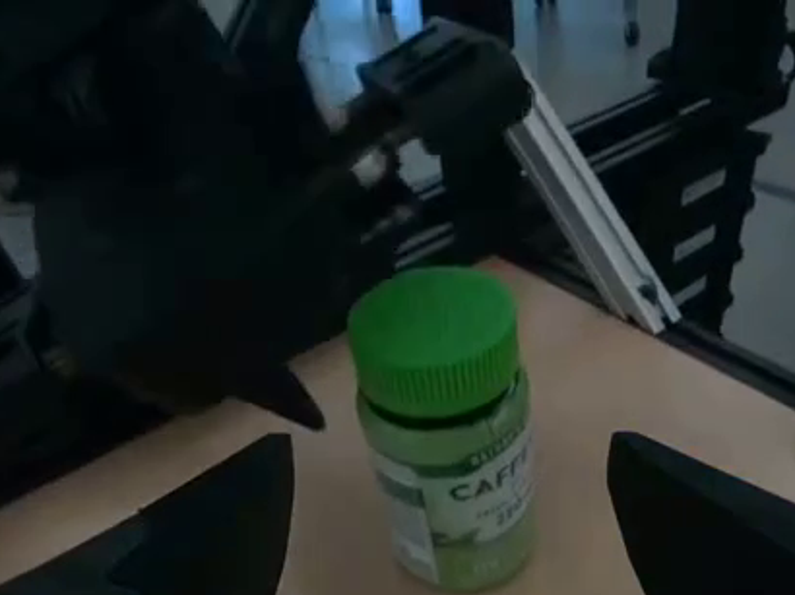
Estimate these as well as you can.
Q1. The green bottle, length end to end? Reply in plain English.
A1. I'd put the green bottle at 9.6 centimeters.

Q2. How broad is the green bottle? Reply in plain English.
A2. Around 4.3 centimeters across.

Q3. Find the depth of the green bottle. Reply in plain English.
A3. I'd say 15.8 centimeters.

